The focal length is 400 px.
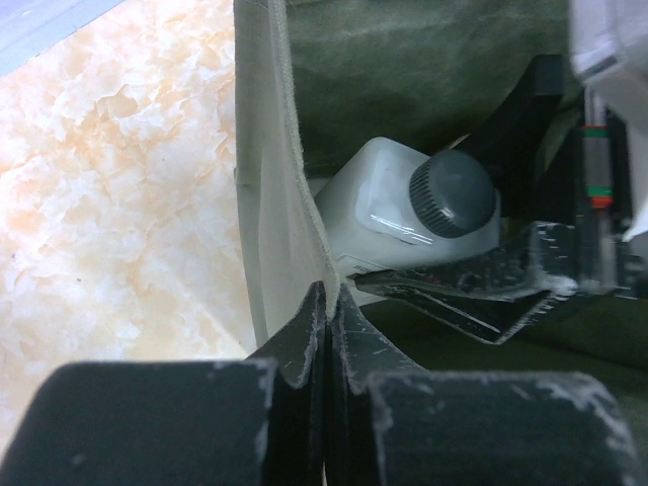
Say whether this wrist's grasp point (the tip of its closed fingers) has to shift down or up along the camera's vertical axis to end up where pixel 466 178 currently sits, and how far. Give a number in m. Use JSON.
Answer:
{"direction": "up", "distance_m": 0.045}

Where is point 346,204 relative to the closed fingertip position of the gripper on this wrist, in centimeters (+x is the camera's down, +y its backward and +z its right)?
(-3.6, -2.1, 0.7)

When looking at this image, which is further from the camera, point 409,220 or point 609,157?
point 409,220

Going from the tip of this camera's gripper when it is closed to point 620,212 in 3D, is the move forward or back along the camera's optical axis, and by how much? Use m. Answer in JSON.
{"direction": "back", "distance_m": 0.028}

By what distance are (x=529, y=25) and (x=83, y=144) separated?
38.0cm

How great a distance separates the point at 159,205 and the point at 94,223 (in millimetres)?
61

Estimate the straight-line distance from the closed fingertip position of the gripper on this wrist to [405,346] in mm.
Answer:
228

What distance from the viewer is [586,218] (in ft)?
0.395

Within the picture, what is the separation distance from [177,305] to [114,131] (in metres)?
0.180

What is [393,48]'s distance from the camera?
0.186m

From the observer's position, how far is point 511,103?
16.0cm

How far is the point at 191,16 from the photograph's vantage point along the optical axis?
1.311 feet

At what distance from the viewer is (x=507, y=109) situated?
0.162 meters

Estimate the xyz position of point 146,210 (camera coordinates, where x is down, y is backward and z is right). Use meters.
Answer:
(-0.033, -0.382, -0.178)

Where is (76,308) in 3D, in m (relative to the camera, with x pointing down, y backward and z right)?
(0.060, -0.365, -0.236)

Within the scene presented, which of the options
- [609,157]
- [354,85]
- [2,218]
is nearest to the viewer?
[609,157]

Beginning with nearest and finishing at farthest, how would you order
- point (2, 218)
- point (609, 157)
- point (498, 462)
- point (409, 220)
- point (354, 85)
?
point (498, 462), point (609, 157), point (409, 220), point (354, 85), point (2, 218)

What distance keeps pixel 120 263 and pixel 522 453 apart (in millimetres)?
406

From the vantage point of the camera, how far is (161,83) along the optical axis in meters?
0.391

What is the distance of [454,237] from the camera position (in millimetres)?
162

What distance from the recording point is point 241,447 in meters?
0.030

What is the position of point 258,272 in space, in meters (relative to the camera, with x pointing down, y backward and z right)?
(0.027, -0.373, -0.066)

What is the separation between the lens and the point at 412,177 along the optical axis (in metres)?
0.163

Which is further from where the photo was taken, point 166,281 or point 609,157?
point 166,281

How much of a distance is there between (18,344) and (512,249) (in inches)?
16.45

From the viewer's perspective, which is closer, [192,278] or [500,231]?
[500,231]

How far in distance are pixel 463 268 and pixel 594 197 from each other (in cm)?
5.3
